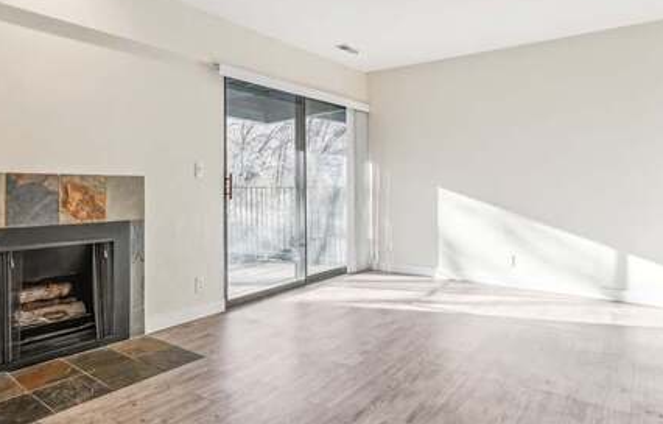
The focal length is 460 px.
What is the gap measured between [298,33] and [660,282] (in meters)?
4.05

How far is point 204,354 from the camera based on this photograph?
3049mm

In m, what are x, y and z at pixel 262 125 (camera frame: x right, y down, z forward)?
(-0.72, -0.89, 4.61)

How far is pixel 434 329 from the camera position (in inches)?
150

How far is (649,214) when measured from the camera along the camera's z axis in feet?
15.5

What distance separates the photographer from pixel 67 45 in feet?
8.95

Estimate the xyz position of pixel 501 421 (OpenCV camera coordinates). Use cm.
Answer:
(78, 98, 243)

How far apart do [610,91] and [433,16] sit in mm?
1958

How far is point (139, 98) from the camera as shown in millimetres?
3221

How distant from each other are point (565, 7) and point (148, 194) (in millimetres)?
3732

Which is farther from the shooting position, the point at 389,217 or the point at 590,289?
the point at 389,217

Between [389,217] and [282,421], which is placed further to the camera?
[389,217]

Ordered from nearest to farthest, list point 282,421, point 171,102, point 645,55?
point 282,421, point 171,102, point 645,55

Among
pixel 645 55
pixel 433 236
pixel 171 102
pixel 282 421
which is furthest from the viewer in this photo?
pixel 433 236

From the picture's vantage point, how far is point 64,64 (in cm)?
272

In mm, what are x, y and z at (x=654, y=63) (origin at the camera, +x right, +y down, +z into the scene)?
(2895, -1378, 4590)

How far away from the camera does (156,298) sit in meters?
3.44

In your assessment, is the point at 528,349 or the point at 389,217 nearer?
the point at 528,349

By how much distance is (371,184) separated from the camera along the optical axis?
614cm

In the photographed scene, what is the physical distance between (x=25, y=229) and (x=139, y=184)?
852 mm

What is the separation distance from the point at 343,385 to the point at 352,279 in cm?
289

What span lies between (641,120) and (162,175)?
4.37 meters

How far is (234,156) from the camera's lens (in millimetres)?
4218
